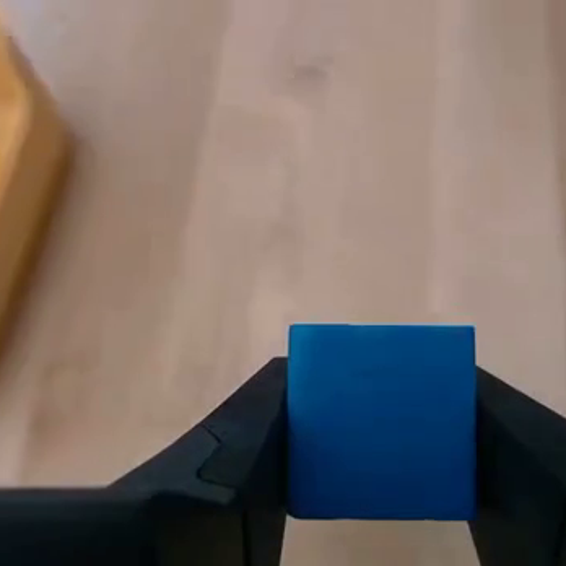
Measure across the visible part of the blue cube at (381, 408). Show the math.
Actual size ≈ 3.0 cm
Opposite edges: (381, 326), (381, 518)
Apparent size = 518 - 326 = 192 px
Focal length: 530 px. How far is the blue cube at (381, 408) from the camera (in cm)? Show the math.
Distance = focal length · actual size / apparent size = 530 · 3.0 / 192 = 8.3 cm
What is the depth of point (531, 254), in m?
0.184
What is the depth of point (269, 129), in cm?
21.7
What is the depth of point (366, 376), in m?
0.085
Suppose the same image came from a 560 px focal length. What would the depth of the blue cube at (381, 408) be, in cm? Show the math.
Distance = focal length · actual size / apparent size = 560 · 3.0 / 192 = 8.8 cm
